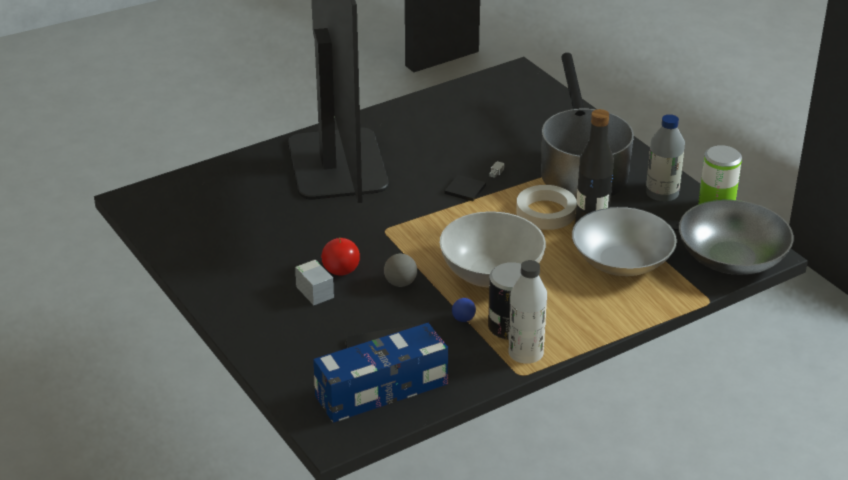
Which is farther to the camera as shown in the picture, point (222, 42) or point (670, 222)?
point (222, 42)

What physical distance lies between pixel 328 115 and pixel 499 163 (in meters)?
0.340

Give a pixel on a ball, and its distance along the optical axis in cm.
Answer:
[464,310], 254.6 cm

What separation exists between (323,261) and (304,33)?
267.7cm

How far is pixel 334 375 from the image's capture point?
2.346 metres

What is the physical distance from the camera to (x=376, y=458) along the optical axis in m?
2.341

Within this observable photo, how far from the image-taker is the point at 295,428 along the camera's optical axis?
93.11 inches

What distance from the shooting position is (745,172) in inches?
178.75

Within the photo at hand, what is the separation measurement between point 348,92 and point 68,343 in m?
1.602

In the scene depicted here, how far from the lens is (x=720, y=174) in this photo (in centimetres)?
275.0

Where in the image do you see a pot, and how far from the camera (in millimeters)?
[575,137], 2970 millimeters

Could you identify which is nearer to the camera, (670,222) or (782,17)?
(670,222)

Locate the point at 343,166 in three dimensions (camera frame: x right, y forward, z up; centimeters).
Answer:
(-15.3, 293.2, 13.9)

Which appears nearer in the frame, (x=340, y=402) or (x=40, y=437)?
(x=340, y=402)

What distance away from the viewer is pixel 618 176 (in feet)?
9.361

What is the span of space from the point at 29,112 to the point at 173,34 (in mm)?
631

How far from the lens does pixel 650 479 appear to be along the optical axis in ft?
11.559

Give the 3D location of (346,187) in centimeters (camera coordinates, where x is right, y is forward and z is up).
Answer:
(-14.4, 287.5, 9.8)

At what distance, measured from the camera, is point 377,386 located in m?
2.376
